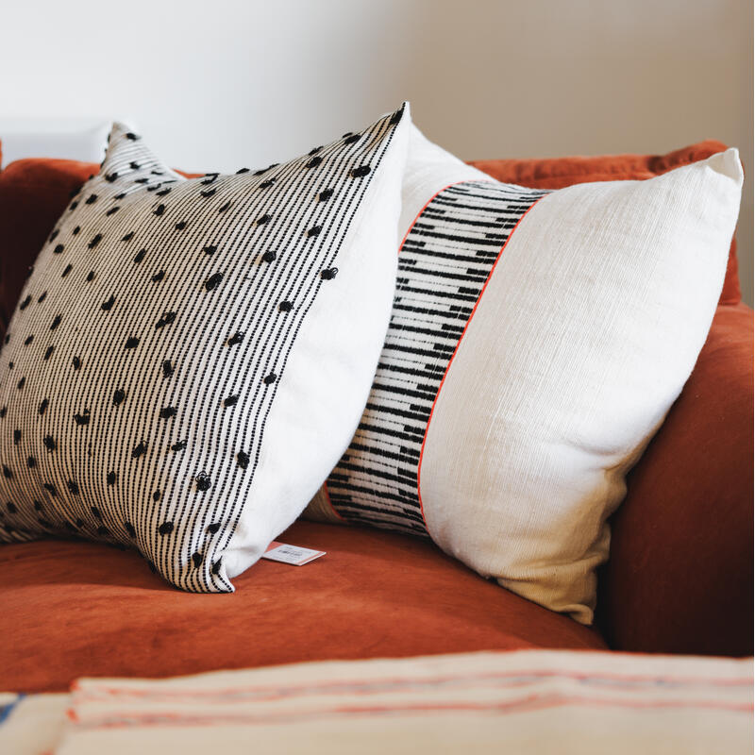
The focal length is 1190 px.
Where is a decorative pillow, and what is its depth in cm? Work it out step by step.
Location: (532, 360)
Edges: (438, 542), (721, 153)
Size in pixels = √((721 - 438)² + (542 - 153)²) = 481 px
Physical size ≈ 45.6 cm
Depth = focal length · physical size / size in pixels = 1190 · 45.6 / 481 = 112.8 cm
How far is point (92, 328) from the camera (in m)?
1.187
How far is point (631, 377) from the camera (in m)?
1.109
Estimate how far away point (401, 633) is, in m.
0.989
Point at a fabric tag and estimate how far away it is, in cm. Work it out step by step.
Location: (291, 554)
Edges: (265, 551), (324, 555)
Size in pixels = √((324 - 265)² + (555 - 551)²) = 59 px
Physical size ≈ 5.8 cm
Depth = focal length · physical size / size in pixels = 1190 · 5.8 / 59 = 117.0 cm
